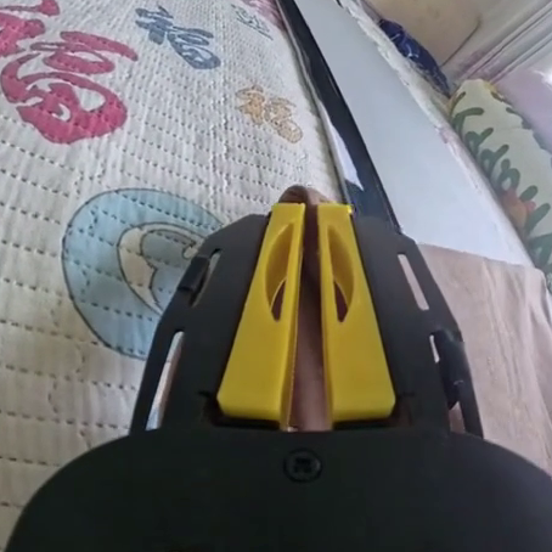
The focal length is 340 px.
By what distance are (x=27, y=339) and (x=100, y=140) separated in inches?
4.62

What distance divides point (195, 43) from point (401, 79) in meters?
0.99

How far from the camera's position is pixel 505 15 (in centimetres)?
169.0

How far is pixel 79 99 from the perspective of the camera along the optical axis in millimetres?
169

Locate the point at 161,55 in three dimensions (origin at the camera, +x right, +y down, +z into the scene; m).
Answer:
(-0.104, -0.182, 0.242)

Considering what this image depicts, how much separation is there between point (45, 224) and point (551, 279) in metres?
1.46

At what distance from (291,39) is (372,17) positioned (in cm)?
188.2

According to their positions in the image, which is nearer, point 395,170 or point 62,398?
point 62,398

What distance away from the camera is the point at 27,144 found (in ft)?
0.45

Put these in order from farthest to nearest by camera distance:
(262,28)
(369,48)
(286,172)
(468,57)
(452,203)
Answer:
(468,57) > (369,48) > (452,203) > (262,28) > (286,172)

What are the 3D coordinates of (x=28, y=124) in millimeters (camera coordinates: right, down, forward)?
(-131, -69, 139)

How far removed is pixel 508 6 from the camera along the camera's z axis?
5.474ft

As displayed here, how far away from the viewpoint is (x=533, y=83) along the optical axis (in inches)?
49.37

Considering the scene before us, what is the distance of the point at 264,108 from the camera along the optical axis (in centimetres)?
29.5

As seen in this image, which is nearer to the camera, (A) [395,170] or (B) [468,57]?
(A) [395,170]

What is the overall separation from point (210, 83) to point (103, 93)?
11.4cm

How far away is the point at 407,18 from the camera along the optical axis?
6.210ft

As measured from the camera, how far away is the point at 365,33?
1085 mm

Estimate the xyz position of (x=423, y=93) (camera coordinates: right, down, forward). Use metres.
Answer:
(0.671, -0.809, 1.293)

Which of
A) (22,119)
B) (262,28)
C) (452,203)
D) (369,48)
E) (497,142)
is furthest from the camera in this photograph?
(497,142)

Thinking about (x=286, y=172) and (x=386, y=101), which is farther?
(x=386, y=101)

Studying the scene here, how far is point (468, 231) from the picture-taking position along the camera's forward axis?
51.7 centimetres

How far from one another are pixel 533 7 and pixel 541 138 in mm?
1433
